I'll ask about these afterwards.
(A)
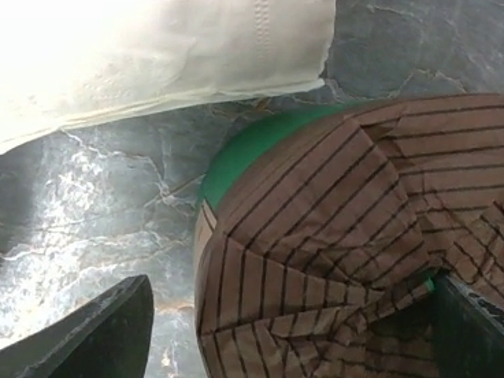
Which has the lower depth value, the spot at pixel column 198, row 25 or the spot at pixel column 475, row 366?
The spot at pixel column 475, row 366
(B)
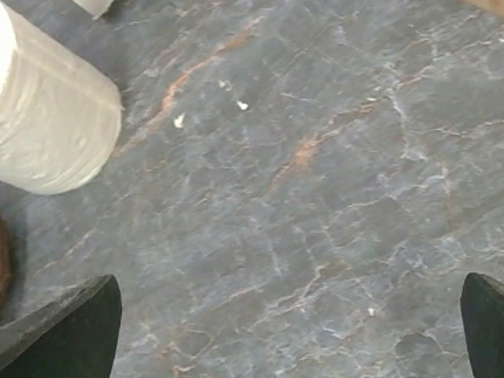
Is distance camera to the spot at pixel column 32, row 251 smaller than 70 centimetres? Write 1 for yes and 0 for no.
1
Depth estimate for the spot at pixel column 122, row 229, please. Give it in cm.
Approx. 40.3 centimetres
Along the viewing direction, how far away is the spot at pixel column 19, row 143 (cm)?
Approx. 36.8 centimetres
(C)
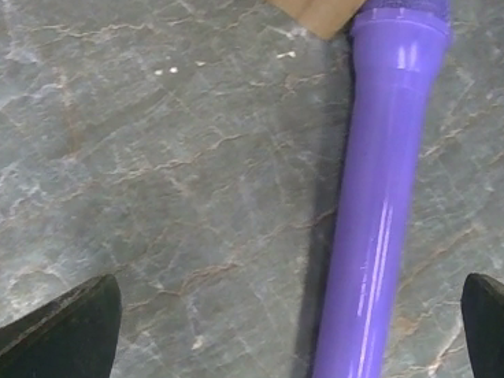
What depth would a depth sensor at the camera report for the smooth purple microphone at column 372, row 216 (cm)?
Approx. 27.3 centimetres
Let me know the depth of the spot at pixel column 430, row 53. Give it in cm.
Approx. 27.6 centimetres
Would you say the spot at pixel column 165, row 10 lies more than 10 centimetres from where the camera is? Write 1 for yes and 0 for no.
1
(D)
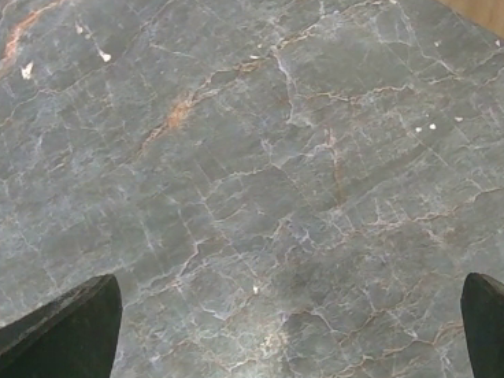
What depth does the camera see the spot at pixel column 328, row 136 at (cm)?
Approx. 30.8 centimetres
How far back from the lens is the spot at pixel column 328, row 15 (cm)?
Approx. 32.2 centimetres
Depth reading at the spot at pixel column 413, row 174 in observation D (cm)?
Approx. 29.4 centimetres
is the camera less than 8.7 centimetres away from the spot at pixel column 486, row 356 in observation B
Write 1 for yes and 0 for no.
0
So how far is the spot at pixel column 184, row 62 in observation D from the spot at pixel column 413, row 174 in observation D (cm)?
Approx. 13.9 centimetres
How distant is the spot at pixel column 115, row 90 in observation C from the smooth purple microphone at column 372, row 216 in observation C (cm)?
Approx. 13.5 centimetres
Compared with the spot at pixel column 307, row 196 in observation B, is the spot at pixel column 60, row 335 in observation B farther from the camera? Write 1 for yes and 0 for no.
0
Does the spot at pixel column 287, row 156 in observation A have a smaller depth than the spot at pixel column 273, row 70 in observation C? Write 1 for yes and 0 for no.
1
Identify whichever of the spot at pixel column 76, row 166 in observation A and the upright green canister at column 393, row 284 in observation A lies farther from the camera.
The spot at pixel column 76, row 166 in observation A
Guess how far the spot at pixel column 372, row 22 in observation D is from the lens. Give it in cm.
Approx. 31.6 centimetres
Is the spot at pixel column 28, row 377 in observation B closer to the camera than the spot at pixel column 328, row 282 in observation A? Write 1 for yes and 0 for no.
1
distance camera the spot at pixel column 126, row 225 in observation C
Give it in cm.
Approx. 28.2 centimetres
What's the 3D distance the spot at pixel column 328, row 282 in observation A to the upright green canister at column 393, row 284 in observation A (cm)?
Approx. 1.6 centimetres
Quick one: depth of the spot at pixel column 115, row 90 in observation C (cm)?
Approx. 28.9 centimetres
